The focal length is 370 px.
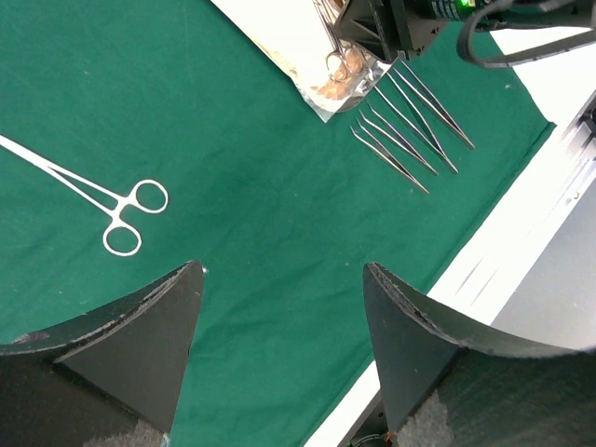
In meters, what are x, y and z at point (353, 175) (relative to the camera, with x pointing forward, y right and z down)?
(0.378, 0.059, -0.054)

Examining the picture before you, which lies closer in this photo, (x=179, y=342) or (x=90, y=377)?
(x=90, y=377)

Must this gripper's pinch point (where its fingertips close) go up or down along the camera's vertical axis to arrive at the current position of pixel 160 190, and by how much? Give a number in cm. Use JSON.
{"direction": "up", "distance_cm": 5.0}

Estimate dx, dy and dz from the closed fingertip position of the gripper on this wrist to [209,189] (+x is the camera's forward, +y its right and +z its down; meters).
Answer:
(0.188, -0.075, -0.052)

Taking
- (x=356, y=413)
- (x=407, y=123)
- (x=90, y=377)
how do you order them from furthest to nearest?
(x=356, y=413) > (x=407, y=123) > (x=90, y=377)

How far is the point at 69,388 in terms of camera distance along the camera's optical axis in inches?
2.46

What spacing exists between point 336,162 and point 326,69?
89 millimetres

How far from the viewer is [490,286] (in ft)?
1.503

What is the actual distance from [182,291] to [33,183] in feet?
0.829

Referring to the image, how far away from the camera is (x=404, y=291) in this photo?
0.107m

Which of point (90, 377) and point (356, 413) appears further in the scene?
point (356, 413)

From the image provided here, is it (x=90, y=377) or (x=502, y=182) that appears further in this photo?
(x=502, y=182)

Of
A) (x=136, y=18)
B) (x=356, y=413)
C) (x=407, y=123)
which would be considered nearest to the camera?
(x=136, y=18)

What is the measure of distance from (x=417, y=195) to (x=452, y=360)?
36.1cm

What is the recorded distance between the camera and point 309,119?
357 mm

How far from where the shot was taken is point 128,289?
1.066 feet

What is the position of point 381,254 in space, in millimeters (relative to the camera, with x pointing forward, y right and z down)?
(400, 93, 29)

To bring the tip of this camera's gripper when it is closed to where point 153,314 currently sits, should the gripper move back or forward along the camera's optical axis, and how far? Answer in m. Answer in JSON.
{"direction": "back", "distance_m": 0.052}

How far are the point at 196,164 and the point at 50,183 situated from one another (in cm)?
11.8

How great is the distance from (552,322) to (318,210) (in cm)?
38.7

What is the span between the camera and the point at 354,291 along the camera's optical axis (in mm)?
395

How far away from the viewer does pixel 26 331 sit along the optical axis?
30.4cm

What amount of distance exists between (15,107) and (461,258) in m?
0.464

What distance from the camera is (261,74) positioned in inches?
13.33

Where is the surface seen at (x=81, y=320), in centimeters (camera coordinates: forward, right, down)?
(8.6, -5.1, 2.2)

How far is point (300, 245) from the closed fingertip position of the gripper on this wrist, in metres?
0.221

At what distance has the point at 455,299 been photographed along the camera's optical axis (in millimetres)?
442
